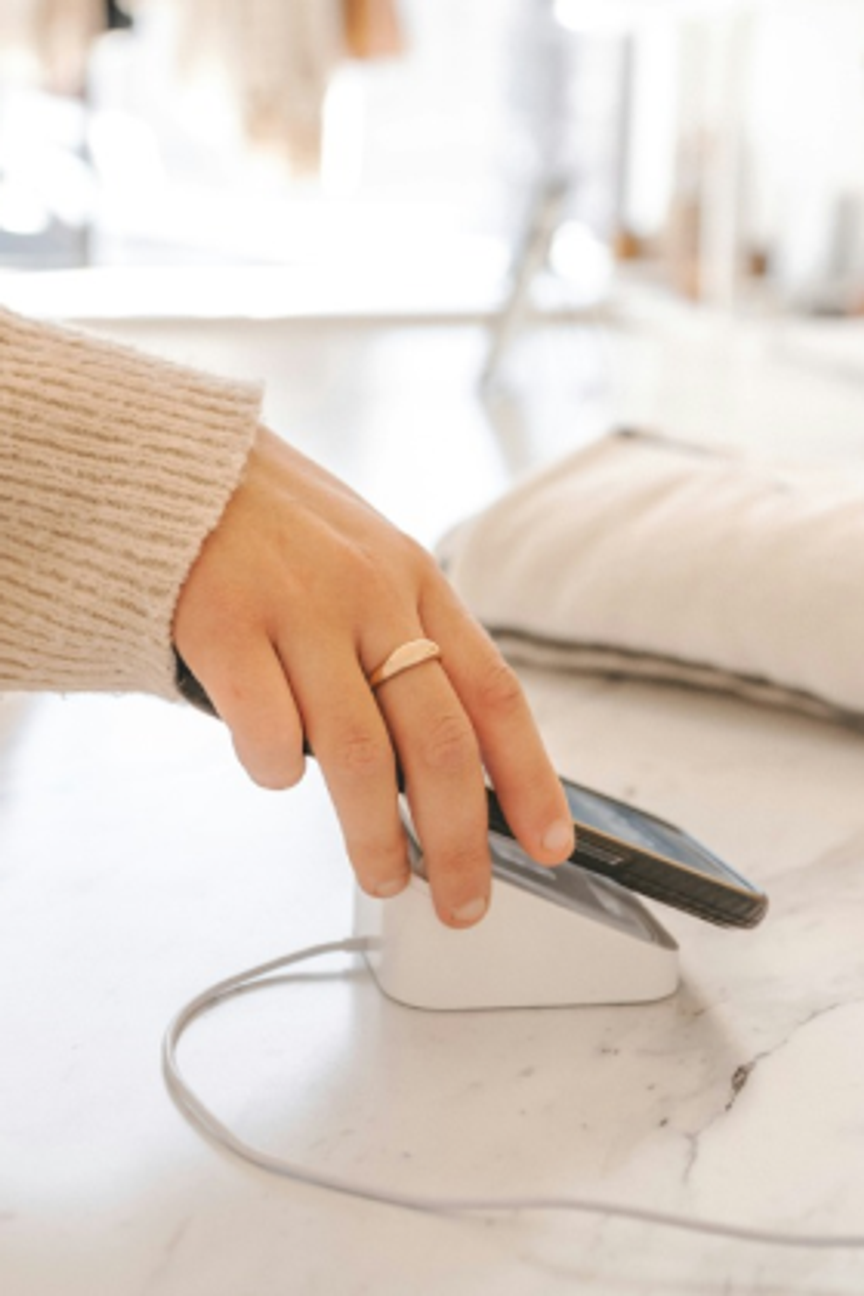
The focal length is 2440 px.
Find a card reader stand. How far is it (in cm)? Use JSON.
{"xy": [521, 941], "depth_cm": 58.2}
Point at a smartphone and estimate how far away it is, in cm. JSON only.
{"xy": [613, 849], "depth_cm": 58.1}
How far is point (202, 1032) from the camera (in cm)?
56.8
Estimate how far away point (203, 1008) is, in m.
0.58
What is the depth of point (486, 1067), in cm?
55.7
